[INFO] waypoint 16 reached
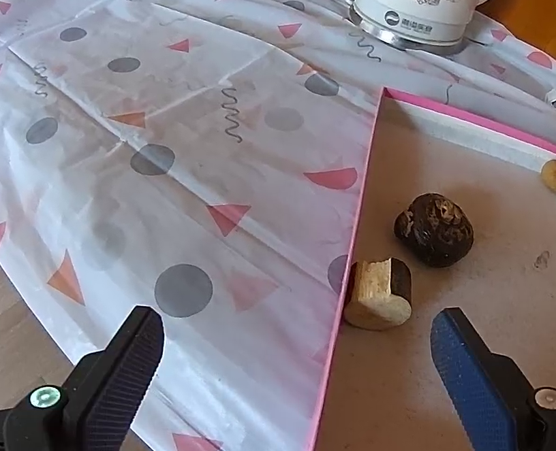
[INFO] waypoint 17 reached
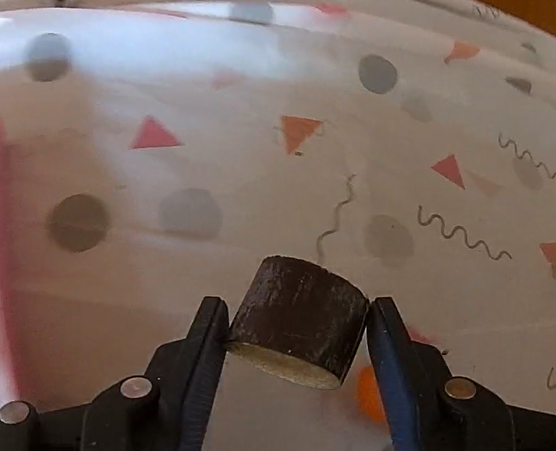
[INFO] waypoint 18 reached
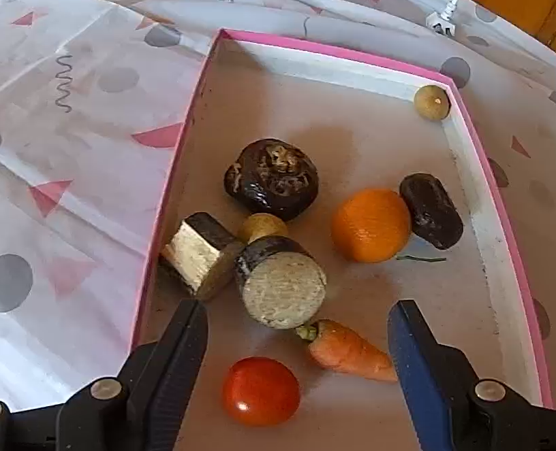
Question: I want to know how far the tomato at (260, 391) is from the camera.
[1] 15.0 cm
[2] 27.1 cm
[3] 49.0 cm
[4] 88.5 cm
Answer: 1

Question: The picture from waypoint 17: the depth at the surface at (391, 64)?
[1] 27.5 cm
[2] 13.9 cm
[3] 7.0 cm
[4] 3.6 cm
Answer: 1

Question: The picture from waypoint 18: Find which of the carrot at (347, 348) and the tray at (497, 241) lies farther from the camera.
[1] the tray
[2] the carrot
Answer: 1

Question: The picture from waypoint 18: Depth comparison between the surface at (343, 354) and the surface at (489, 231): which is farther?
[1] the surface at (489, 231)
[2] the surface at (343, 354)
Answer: 1

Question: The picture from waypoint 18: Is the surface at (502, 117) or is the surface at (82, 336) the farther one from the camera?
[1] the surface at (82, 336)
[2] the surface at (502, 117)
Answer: 2

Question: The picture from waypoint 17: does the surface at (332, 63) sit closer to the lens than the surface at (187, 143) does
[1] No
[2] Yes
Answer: 1

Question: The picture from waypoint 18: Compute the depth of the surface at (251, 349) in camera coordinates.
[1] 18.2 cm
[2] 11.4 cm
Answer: 1

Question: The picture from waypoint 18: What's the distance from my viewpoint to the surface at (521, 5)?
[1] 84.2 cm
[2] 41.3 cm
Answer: 2

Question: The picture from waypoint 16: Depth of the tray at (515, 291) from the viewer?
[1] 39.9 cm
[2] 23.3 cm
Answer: 2

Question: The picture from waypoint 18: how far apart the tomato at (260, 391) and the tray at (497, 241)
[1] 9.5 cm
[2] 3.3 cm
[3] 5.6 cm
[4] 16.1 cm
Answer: 4

